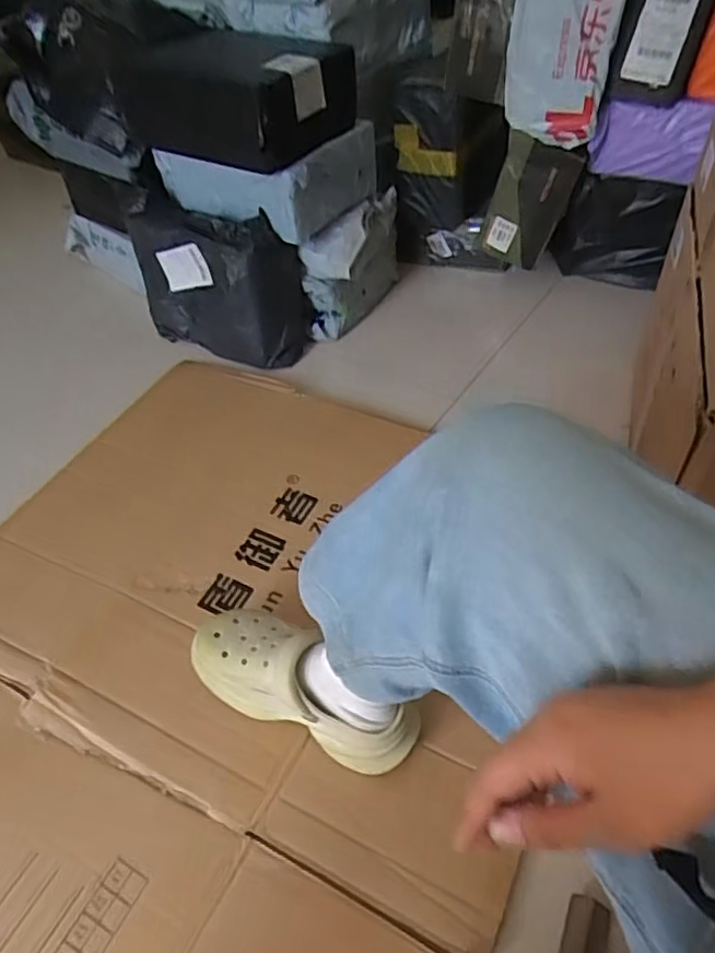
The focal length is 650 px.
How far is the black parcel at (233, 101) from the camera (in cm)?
112.0
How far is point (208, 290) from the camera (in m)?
1.18
